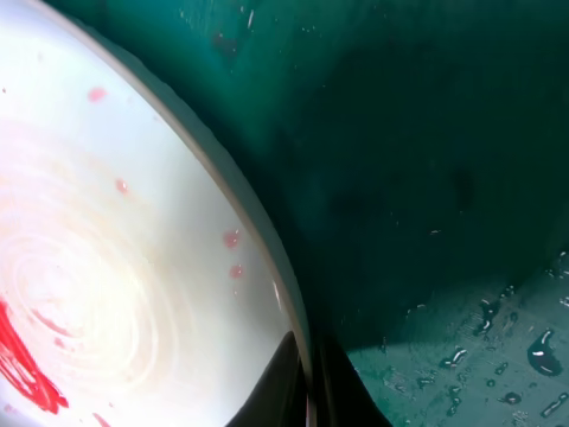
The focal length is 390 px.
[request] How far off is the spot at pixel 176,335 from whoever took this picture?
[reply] around 11.0 centimetres
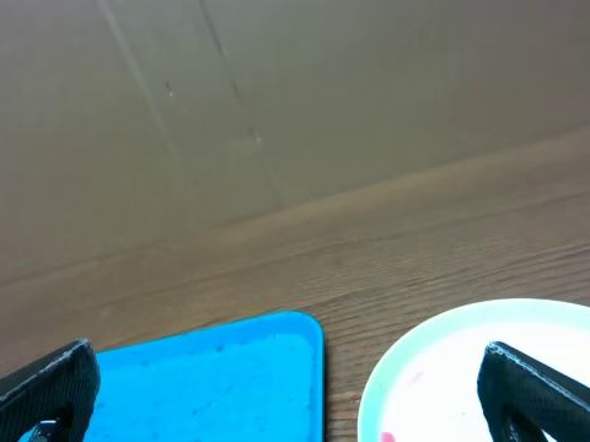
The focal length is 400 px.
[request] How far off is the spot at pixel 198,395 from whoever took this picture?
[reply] around 34.8 centimetres
